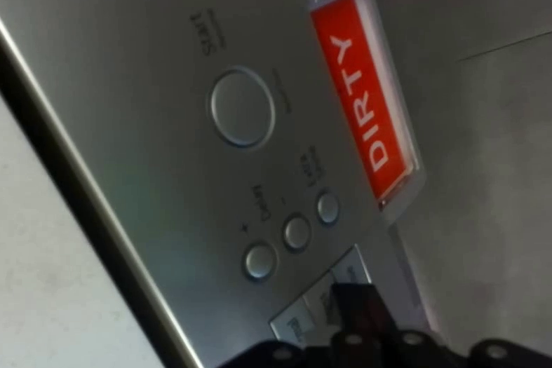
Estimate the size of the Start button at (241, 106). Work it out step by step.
Physical size ≈ 2.2 cm
Endpoints: (228, 70), (256, 146)
Size in the image = √((256 - 228)² + (146 - 70)²) = 81 px
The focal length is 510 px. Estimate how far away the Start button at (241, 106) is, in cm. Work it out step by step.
Distance from the camera = focal length · physical size / size in the image = 510 · 2.2 / 81 = 13.9 cm
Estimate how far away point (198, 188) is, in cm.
13.9
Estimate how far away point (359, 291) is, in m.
0.158
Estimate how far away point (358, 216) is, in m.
0.181
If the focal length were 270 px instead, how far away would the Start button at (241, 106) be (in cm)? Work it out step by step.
Distance from the camera = focal length · physical size / size in the image = 270 · 2.2 / 81 = 7.3 cm
